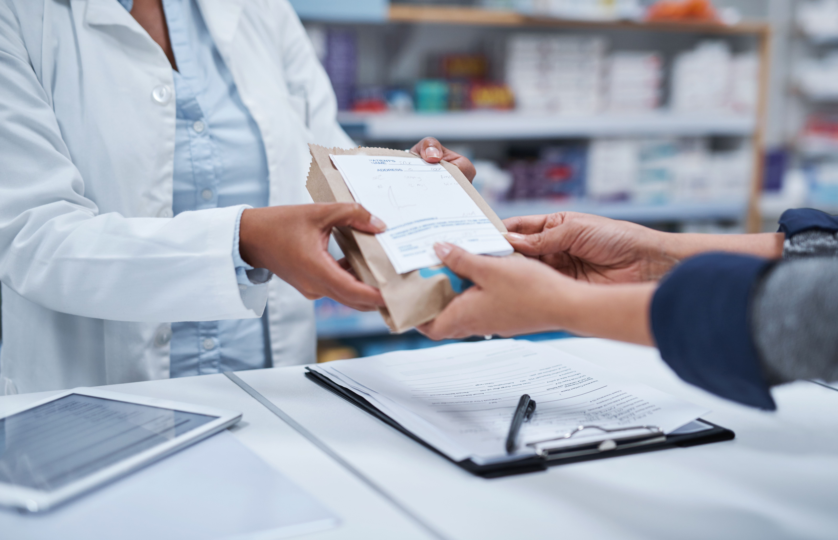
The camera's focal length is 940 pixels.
- what depth is the black clipboard located at (540, 461) at
Give it in metres.
- Around 0.646 m.
- Compute the real length of the printed form on clipboard located at (493, 390). Give it in metres.
- Around 0.320 m.
- how big is the black clipboard located at (540, 461) lengthwise
Give it in metres.
- Around 0.307 m.
- Of the clipboard clip located at (598, 445) and the printed form on clipboard located at (493, 390), which has the smaller depth?
- The clipboard clip.
